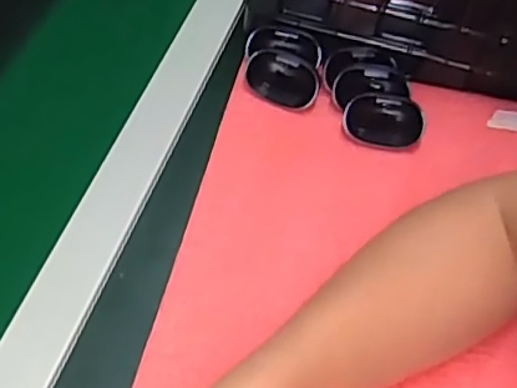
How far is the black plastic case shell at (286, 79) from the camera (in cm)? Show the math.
Edge pixels: (245, 79), (319, 79)
True size ≈ 5.8 cm
Size in pixels = 319 - 245 = 74 px
Focal length ≈ 700 px
Depth = focal length × true size / size in pixels = 700 × 5.8 / 74 = 54.9 cm
